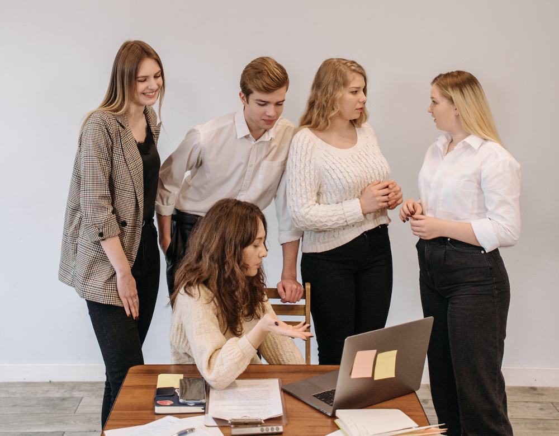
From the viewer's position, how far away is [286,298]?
225 cm

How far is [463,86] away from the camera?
1949 millimetres

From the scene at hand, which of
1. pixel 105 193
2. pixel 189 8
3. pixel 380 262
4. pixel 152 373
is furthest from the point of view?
pixel 189 8

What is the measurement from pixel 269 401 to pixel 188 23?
2043 millimetres

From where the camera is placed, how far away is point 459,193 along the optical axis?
193 centimetres

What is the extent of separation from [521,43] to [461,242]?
4.56 feet

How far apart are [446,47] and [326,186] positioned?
1.18 metres

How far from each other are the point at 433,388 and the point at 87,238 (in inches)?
58.4

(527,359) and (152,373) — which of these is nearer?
(152,373)

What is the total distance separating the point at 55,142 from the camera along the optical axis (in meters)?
2.87

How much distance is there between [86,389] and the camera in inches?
119

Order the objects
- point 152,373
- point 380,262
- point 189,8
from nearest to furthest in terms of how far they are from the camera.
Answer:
1. point 152,373
2. point 380,262
3. point 189,8

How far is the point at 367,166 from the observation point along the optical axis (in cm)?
215

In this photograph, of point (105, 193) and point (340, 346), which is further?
point (340, 346)

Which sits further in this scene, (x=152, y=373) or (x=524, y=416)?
(x=524, y=416)

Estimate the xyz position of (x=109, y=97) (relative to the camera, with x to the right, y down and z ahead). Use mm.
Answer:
(-615, -434, 1949)

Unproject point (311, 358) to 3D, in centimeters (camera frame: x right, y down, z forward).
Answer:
(19, 81, 312)

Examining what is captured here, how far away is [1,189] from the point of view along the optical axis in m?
2.92

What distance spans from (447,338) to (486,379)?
0.21 metres

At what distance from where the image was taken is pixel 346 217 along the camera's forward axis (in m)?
2.08

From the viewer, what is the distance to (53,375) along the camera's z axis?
10.2 ft

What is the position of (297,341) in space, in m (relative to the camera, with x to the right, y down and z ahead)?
(0.10, 0.71, 3.11)

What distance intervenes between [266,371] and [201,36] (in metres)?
1.86
